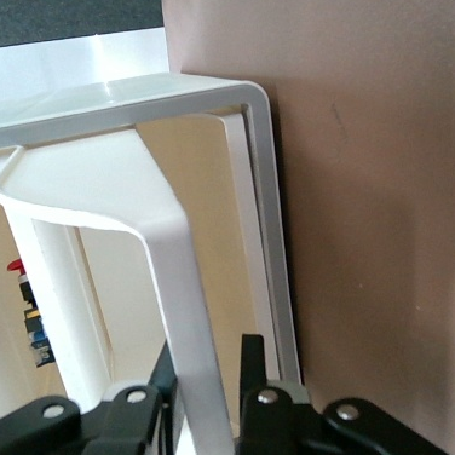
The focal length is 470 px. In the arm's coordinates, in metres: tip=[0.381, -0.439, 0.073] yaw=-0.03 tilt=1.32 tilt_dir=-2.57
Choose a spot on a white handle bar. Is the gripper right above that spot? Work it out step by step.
White handle bar: at (170, 257)
Where the gripper would land: (409, 319)
Gap right in the image ~ -0.002 m
Gap up in the image ~ 0.061 m
Image right, in the arm's axes = (cos(yaw), sin(yaw)) = (cos(-0.03), sin(-0.03)) = (1.000, -0.030)
Image up, in the arm's axes = (-sin(yaw), cos(yaw)) = (0.030, 1.000)
Move = gap right * image right + gap up * image up = -0.002 * (1.000, -0.030) + 0.061 * (0.030, 1.000) = (0.000, 0.061) m
New position = tip + move = (0.381, -0.439) + (0.000, 0.061) = (0.381, -0.378) m
Distance to move = sqrt(0.000**2 + 0.061**2) = 0.061 m
Lined up (within 0.02 m)? 0.061 >= 0.02, so no
